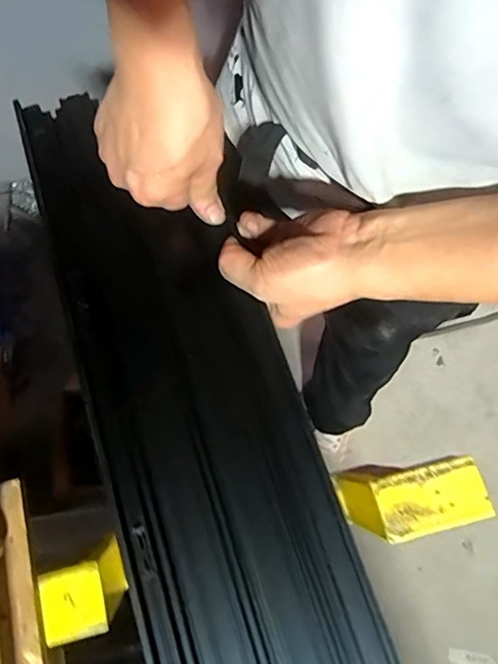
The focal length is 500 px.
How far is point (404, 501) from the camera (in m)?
0.369
